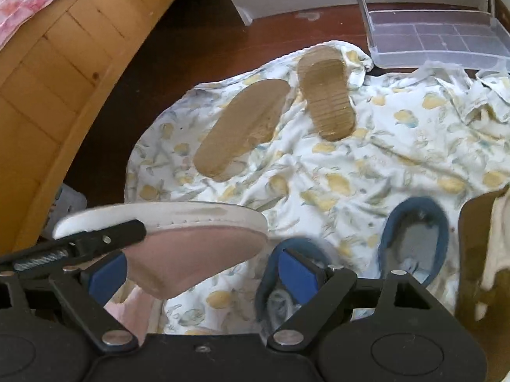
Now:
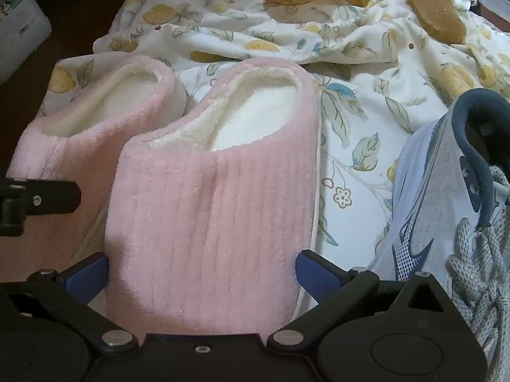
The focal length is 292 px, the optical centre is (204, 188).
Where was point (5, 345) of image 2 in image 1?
on the gripper
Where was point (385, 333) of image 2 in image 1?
on the gripper
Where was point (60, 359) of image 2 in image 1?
on the gripper
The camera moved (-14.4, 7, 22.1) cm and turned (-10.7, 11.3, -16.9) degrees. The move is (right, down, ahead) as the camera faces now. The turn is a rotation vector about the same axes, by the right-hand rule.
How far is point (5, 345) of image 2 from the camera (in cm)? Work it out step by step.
Match in image 1: it moves with the camera, so can't triangulate
Depth ≈ 4.6 cm
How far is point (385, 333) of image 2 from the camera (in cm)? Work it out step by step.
Match in image 1: it moves with the camera, so can't triangulate
Depth ≈ 5.1 cm
